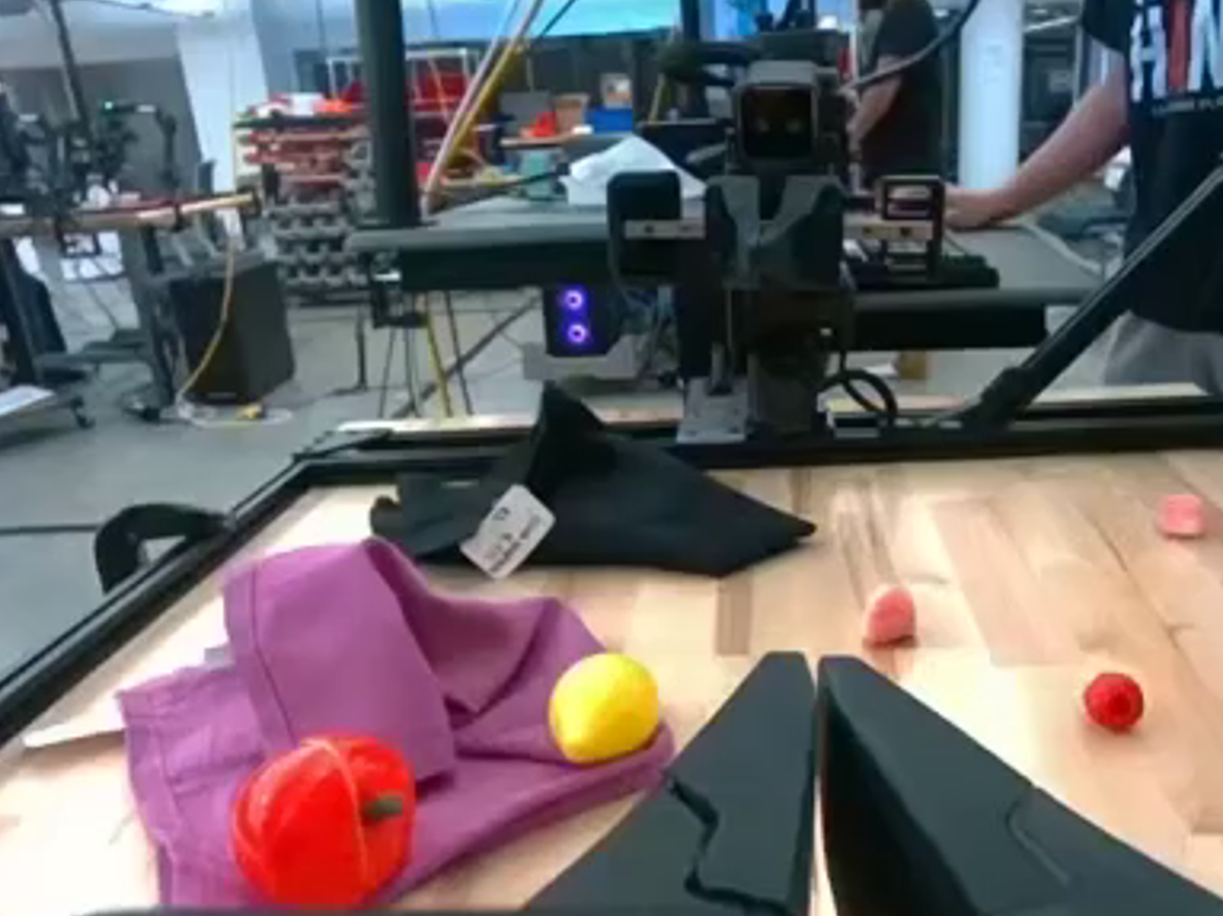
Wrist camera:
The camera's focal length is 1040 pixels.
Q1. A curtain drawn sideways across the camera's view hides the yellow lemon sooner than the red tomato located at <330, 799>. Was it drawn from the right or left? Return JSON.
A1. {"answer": "right"}

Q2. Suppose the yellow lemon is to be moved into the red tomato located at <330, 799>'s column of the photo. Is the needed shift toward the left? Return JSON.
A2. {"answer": "yes"}

